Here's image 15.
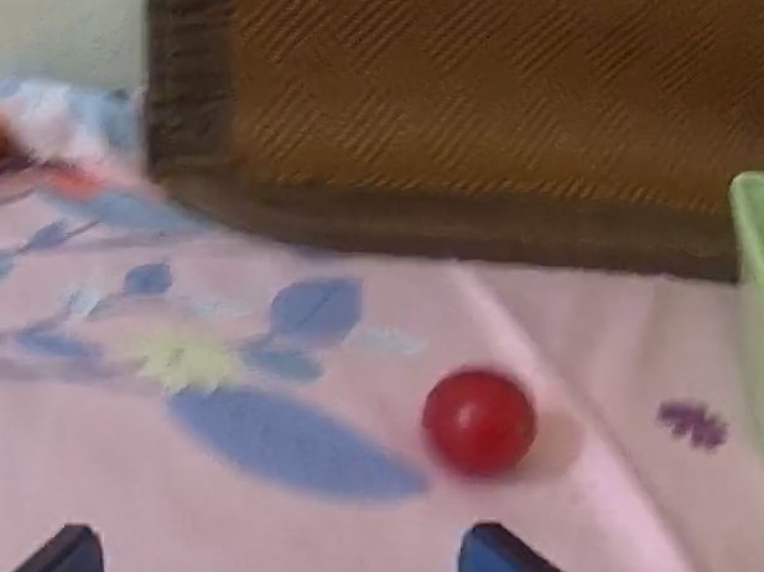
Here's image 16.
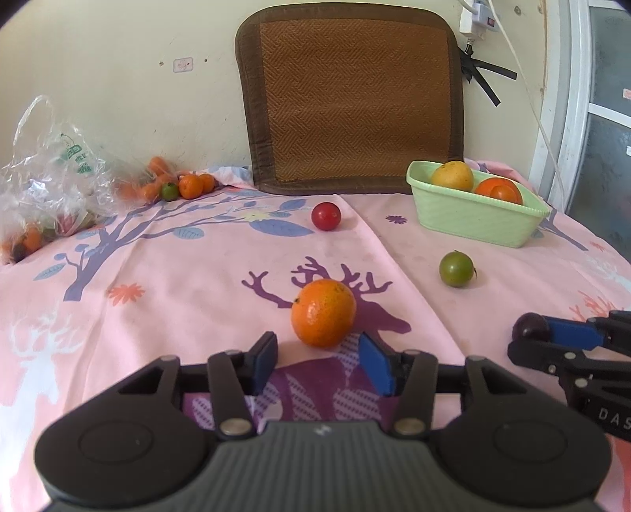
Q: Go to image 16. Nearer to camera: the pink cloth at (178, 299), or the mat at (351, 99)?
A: Between the pink cloth at (178, 299) and the mat at (351, 99), the one more in the foreground is the pink cloth.
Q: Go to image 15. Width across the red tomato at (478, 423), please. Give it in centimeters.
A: The span of the red tomato at (478, 423) from edge to edge is 3.1 cm.
